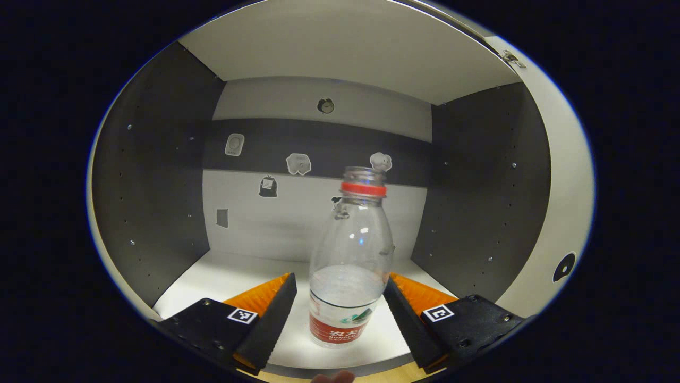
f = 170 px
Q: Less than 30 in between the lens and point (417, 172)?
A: Yes.
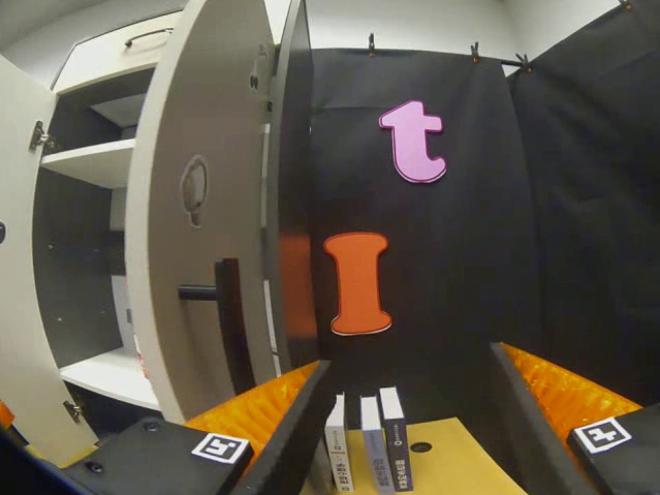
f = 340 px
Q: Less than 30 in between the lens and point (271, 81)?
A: Yes.
